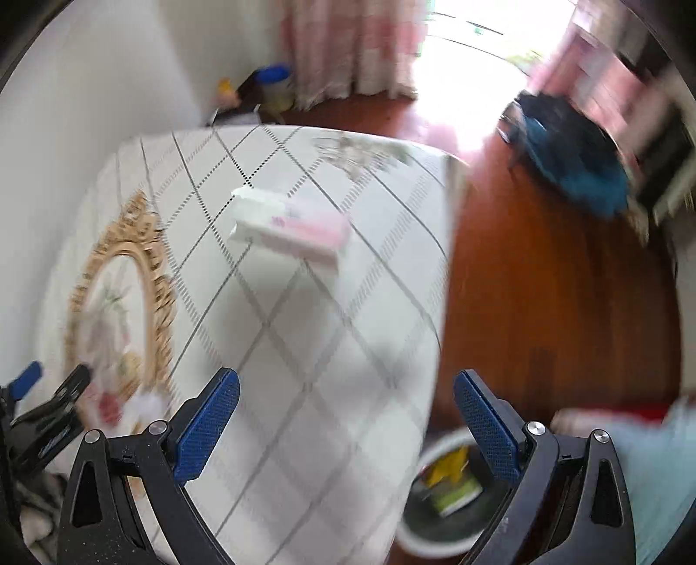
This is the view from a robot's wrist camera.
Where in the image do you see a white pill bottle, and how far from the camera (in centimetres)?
I can't find the white pill bottle in this picture.
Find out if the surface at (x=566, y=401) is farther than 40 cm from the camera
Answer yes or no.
Yes
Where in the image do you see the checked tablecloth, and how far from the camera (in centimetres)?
(x=305, y=348), 21.8 cm
